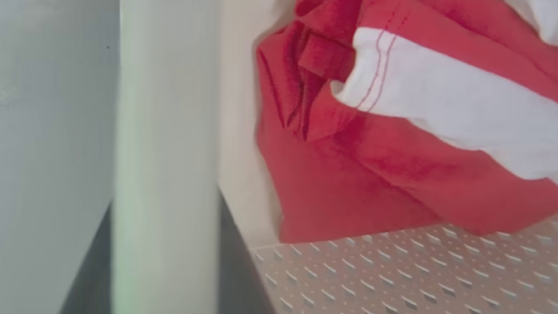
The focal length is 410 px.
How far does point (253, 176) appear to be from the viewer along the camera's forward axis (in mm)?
258

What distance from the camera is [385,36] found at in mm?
191

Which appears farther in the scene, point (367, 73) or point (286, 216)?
point (286, 216)

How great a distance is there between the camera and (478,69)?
8.06 inches

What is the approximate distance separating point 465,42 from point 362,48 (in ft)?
0.16

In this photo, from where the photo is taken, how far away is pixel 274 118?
25.2 centimetres

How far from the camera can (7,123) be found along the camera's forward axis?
22.1 cm

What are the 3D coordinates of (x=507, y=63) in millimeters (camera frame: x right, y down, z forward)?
(101, -43, 207)

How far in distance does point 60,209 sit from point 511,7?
10.80 inches

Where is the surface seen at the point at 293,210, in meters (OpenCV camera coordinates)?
(0.008, 0.034, 0.275)

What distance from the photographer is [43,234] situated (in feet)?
0.83

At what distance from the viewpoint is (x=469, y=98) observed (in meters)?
0.21

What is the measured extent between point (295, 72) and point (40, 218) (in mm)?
191

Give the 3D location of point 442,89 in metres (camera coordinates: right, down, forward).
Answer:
(0.072, -0.031, 0.204)

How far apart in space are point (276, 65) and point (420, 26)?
0.07 metres

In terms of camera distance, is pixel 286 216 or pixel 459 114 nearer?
pixel 459 114

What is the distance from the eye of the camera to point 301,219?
27.9cm

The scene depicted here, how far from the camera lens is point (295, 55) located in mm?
232

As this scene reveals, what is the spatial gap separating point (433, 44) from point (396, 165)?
0.07 metres

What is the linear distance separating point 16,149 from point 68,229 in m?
0.07
